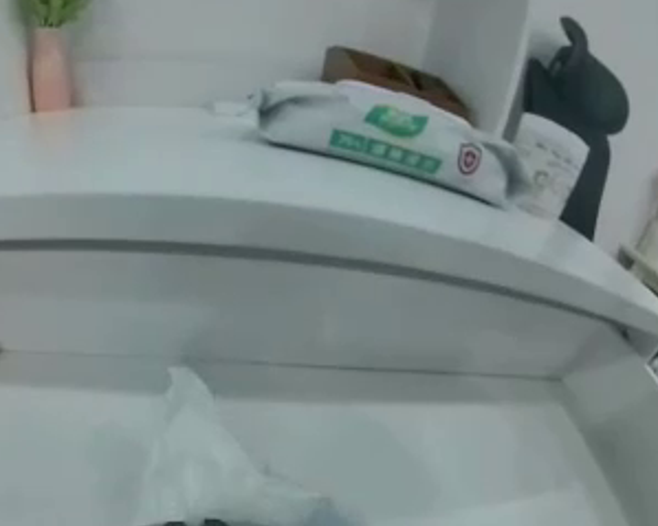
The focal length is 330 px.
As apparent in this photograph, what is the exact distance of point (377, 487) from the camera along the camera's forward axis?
161 mm

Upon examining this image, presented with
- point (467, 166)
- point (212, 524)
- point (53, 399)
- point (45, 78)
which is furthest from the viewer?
point (45, 78)

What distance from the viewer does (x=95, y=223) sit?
0.330ft

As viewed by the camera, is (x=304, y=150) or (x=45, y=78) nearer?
(x=304, y=150)

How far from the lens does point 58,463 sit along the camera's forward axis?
0.335ft

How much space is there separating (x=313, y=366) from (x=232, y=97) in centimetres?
55.4

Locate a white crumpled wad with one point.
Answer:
(205, 456)

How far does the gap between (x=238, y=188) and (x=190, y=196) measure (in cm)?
1.9

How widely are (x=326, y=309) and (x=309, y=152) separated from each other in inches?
3.76

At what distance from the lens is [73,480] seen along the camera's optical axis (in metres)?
0.10

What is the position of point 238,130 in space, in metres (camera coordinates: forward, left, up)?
(0.246, 0.060, 0.099)

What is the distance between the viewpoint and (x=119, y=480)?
4.32 inches

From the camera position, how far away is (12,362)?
13.7 cm

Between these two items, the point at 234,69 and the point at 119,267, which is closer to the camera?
the point at 119,267

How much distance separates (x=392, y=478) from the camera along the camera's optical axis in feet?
0.55

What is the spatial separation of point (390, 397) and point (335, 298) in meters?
0.08

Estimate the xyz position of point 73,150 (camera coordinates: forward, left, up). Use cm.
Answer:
(14.1, 12.2, 6.8)

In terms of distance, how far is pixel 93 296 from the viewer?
0.15m
